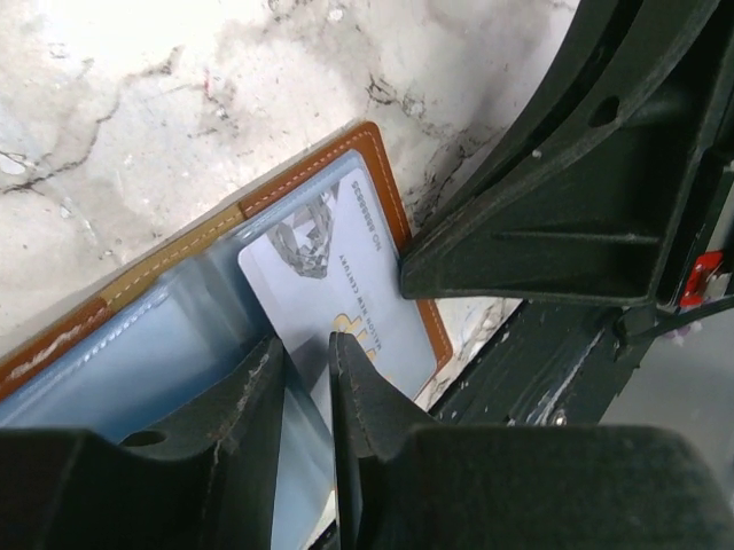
Q: If I'm looking through this camera, how far away is the silvery credit card seen at (325, 281)? [inches]
A: ~6.0 inches
Q: Say the depth of the spot at pixel (392, 274). [inches]
A: ~6.9 inches
Q: I want to know how far the spot at pixel (117, 225) is from the camera. [inches]
A: ~4.6 inches
Q: Distance of the spot at pixel (250, 481) from the lens? [inches]
A: ~3.4 inches
